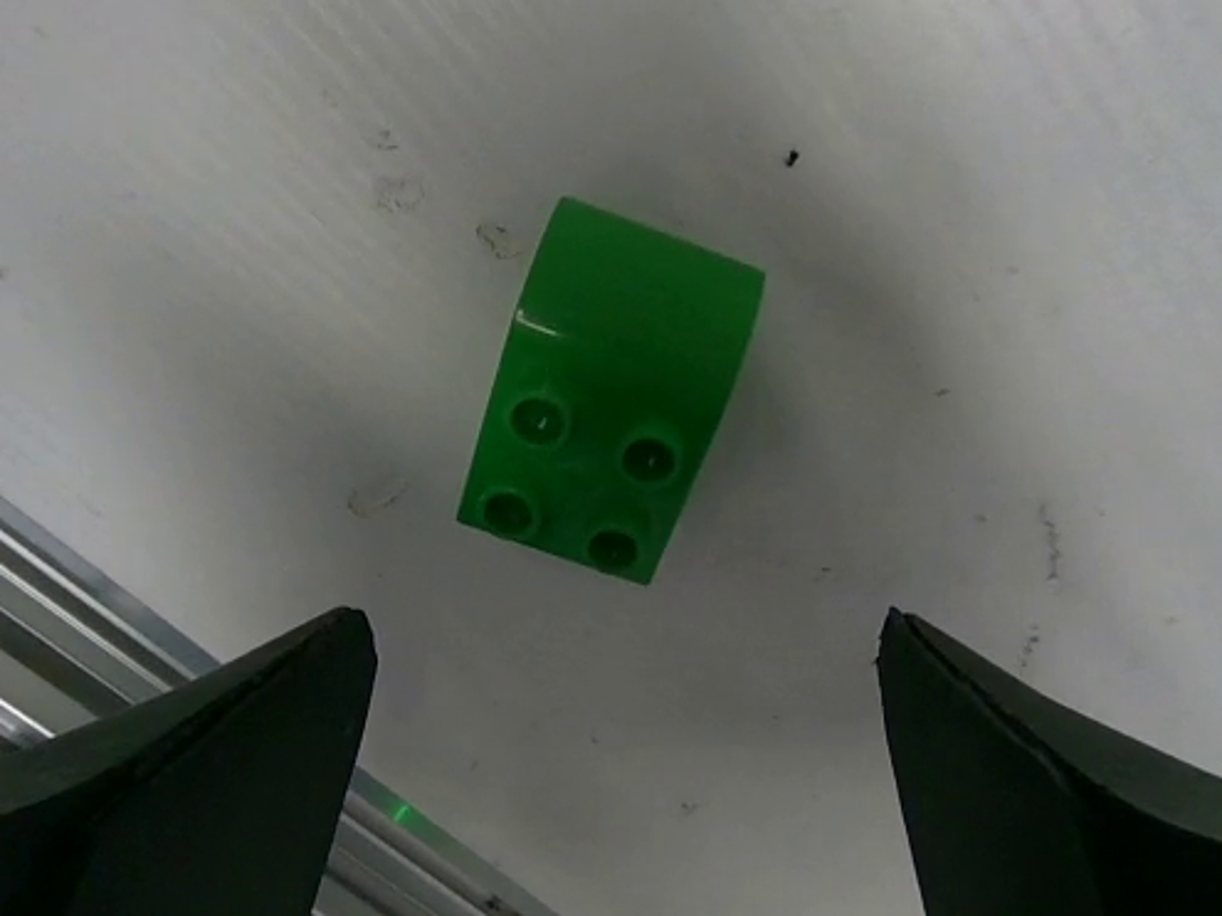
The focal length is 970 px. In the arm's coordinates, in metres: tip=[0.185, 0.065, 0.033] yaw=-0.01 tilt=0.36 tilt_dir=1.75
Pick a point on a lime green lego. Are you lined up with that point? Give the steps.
Lime green lego: pixel (633, 322)
Spot straight below the gripper: (638, 550)
Offset right in the image ~ 0.001 m
Offset up in the image ~ 0.047 m
Image right, in the arm's axes = (cos(yaw), sin(yaw)) = (cos(-0.01), sin(-0.01)) = (1.000, -0.010)
Image up, in the arm's axes = (-sin(yaw), cos(yaw)) = (0.010, 1.000)
Move = offset right * image right + offset up * image up = 0.001 * (1.000, -0.010) + 0.047 * (0.010, 1.000) = (0.001, 0.047) m
New position = tip + move = (0.185, 0.065) + (0.001, 0.047) = (0.186, 0.112) m
Length of the move = sqrt(0.001**2 + 0.047**2) = 0.047 m
Lined up (within 0.02 m)? 0.047 >= 0.02, so no
